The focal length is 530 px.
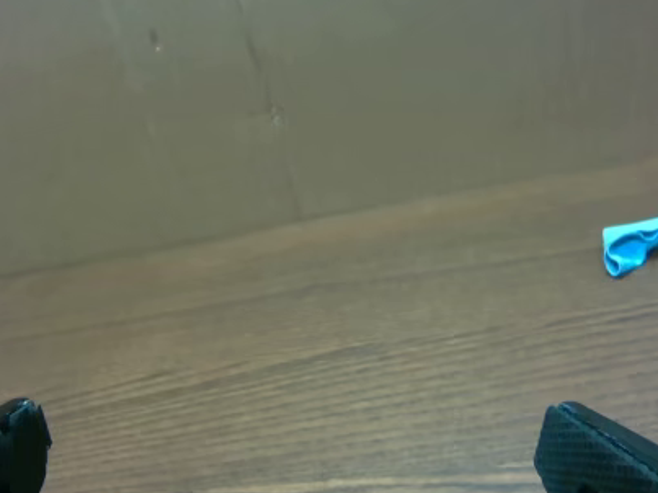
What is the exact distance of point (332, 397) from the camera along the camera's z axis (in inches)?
14.39

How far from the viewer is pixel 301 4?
0.523m

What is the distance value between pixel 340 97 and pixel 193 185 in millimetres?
204

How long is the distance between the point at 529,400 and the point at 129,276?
461 mm

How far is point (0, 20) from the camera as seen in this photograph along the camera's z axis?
542 millimetres

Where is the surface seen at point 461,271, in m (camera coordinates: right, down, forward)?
(0.113, 0.022, 0.468)

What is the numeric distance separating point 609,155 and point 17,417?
2.043ft

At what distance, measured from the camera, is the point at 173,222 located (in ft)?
2.136

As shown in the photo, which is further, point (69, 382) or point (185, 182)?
point (185, 182)

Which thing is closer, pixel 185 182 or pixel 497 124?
pixel 497 124

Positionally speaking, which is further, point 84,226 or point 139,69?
point 84,226

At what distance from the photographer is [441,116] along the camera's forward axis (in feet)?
1.874

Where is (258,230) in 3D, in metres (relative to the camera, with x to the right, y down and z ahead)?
(-0.087, -0.019, 0.645)

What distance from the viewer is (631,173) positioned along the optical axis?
557 millimetres

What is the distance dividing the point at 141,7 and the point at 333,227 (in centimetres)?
31.2

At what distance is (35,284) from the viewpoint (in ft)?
2.174

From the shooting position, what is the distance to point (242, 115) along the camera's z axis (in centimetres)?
58.2

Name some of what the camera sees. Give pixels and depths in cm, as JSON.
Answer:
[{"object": "brown wall", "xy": [265, 72], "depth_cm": 55.8}]
